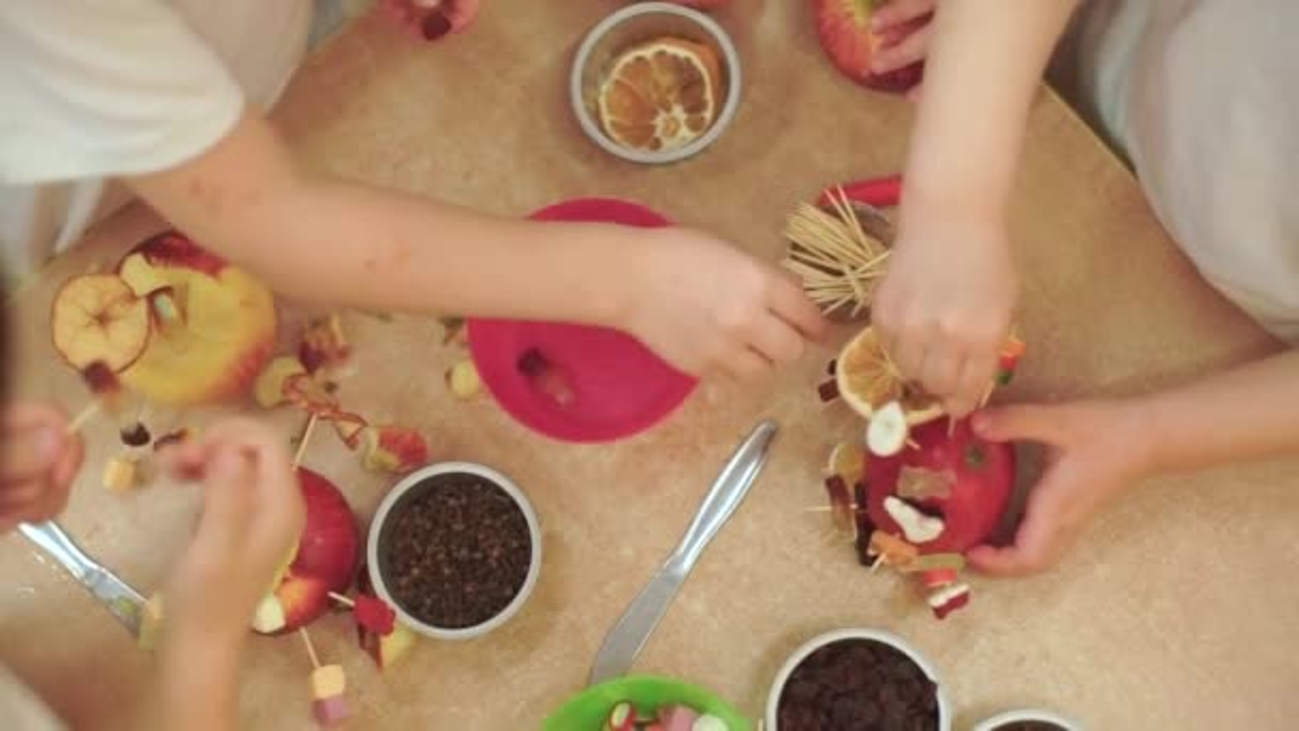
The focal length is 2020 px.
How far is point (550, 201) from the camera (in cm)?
109.6
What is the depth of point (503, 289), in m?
1.027
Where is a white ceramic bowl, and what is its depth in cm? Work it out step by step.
Pixel: (415, 488)
Endpoints: (426, 467), (479, 635)
Span in the image = √((479 − 426)² + (635 − 467)²) = 176 px
Real span ≈ 9.2 cm
Distance from the camera = focal length × real span ÷ span in the image = 2020 × 9.2 ÷ 176 = 105.6 cm
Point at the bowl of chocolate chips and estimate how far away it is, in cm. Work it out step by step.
Pixel: (454, 550)
Endpoints: (439, 638), (468, 462)
Span in the image = √((468 − 439)² + (638 − 462)²) = 178 px
Real span ≈ 9.3 cm
Distance from the camera = focal length × real span ÷ span in the image = 2020 × 9.3 ÷ 178 = 105.5 cm
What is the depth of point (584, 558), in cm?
106.3
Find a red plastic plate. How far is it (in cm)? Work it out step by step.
Pixel: (580, 360)
Endpoints: (573, 201), (584, 441)
Span in the image = √((584 − 573)² + (441 − 201)²) = 240 px
Real span ≈ 12.8 cm
Distance from the camera = focal length × real span ÷ span in the image = 2020 × 12.8 ÷ 240 = 107.7 cm
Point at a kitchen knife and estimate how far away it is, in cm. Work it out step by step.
Pixel: (684, 556)
Endpoints: (592, 685), (774, 424)
Span in the image = √((774 − 592)² + (685 − 424)²) = 318 px
Real span ≈ 16.7 cm
Distance from the camera = focal length × real span ÷ span in the image = 2020 × 16.7 ÷ 318 = 106.1 cm
